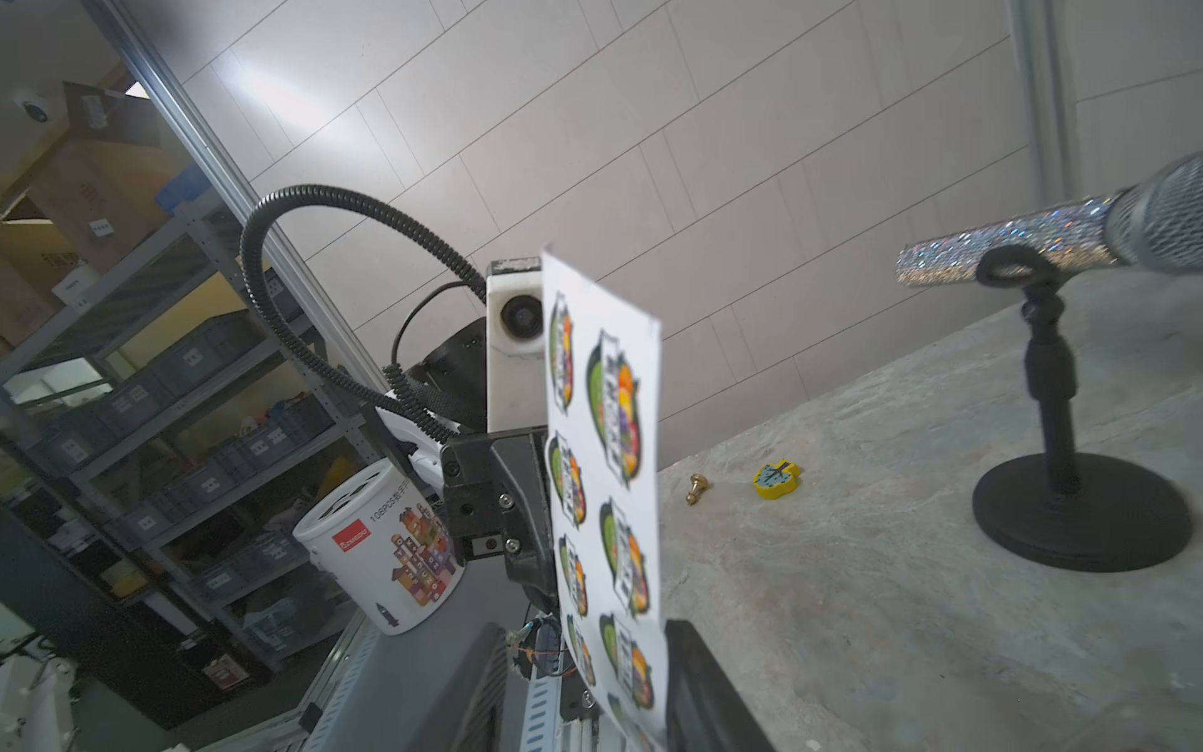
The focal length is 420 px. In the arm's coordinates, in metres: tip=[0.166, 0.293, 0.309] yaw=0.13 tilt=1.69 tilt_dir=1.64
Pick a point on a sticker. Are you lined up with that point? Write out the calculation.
Sticker: pixel (611, 377)
Spot straight below the gripper: (610, 679)
Offset right in the image ≈ 0.031 m
Offset up in the image ≈ -0.004 m
Image right, in the arm's axes = (cos(yaw), sin(yaw)) = (cos(0.13), sin(0.13)) = (0.992, 0.130)
Image up, in the arm's axes = (-sin(yaw), cos(yaw)) = (-0.130, 0.992)
Move = offset right × image right + offset up × image up = 0.031 × (0.992, 0.130) + (-0.004) × (-0.130, 0.992) = (0.031, 0.000) m
Goal = tip + move = (0.166, 0.293) + (0.031, 0.000) = (0.197, 0.293) m
Length of the move = √(0.031² + 0.000²) = 0.031 m
Lined up (within 0.02 m)? 0.031 ≥ 0.02, so no
